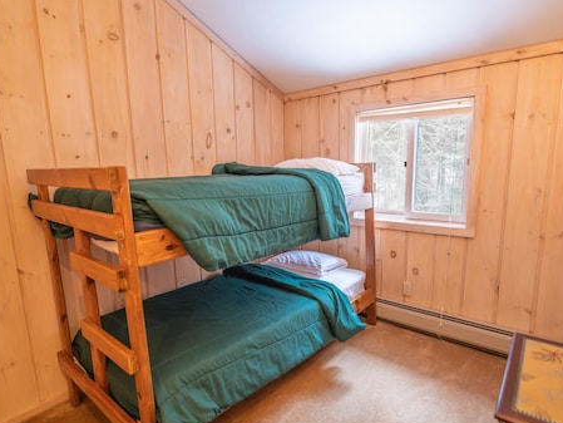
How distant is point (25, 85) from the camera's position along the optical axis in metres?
1.78

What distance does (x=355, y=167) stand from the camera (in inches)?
99.1

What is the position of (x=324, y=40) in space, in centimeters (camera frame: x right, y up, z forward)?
(30, 115, 234)

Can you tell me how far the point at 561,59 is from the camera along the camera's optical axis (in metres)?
1.84

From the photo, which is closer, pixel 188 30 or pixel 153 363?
pixel 153 363

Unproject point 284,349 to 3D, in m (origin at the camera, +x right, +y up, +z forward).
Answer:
(0.02, -0.74, 1.78)

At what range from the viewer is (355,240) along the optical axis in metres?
2.88

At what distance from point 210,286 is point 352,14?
1952 mm

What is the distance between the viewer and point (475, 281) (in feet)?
7.34

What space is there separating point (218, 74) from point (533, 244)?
2.44 meters

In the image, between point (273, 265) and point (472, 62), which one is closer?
point (472, 62)

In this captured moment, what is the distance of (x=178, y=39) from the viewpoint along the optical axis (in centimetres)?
234

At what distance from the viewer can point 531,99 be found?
1.95 meters

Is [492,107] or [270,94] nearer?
[492,107]

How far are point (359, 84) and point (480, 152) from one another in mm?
1066

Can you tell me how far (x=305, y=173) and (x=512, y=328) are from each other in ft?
5.61

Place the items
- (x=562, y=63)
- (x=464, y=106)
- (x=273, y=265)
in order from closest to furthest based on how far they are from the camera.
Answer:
(x=562, y=63) → (x=464, y=106) → (x=273, y=265)

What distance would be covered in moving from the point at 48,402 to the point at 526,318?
9.39 ft

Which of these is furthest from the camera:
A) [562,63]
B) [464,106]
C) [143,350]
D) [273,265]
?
[273,265]

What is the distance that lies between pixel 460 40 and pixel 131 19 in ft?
6.46

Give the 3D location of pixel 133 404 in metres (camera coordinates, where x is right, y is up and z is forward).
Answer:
(-0.59, -0.79, 1.39)

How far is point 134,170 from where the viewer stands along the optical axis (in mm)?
2197

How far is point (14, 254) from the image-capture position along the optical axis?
5.85 feet
